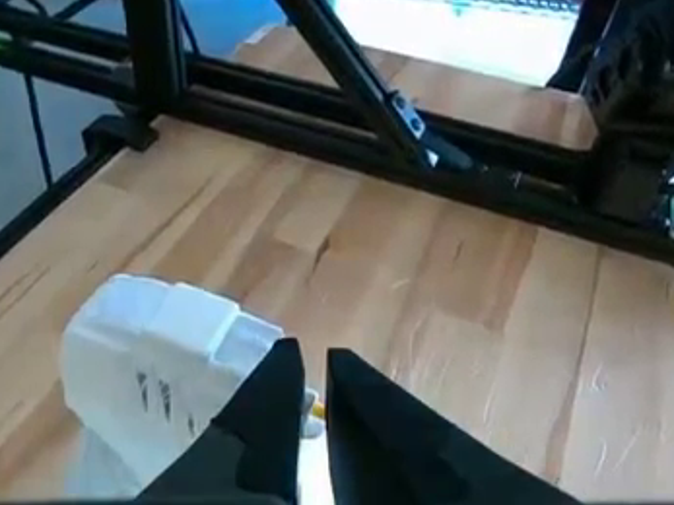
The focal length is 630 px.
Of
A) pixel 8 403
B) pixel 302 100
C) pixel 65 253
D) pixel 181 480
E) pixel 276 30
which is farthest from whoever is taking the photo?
pixel 276 30

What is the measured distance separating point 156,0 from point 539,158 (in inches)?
11.84

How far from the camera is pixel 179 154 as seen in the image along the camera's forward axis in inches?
18.96

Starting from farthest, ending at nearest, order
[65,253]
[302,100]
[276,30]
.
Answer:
[276,30]
[302,100]
[65,253]

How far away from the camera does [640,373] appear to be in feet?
1.218

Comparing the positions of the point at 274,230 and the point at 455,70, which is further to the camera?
the point at 455,70

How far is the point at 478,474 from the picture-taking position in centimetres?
6.5

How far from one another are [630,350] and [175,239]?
0.289 m

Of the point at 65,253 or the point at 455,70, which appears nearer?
the point at 65,253

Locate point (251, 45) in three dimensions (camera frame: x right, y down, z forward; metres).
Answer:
(-0.083, -0.198, 0.599)

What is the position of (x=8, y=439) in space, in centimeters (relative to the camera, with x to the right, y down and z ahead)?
(-17.1, 9.8, 30.7)

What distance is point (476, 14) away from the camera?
2030mm

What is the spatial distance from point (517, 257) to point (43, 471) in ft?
1.034

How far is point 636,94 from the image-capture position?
37.6 cm

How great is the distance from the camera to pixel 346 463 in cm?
8.3

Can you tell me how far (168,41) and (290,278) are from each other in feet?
0.703

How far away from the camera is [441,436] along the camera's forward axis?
7.4cm

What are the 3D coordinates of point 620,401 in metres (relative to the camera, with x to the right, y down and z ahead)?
(0.153, 0.082, 0.357)

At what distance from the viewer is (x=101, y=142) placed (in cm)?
48.3

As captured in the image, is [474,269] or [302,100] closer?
[474,269]

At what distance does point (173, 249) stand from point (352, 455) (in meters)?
0.351

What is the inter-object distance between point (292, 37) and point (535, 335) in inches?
14.92

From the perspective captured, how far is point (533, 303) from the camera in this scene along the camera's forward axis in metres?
0.402
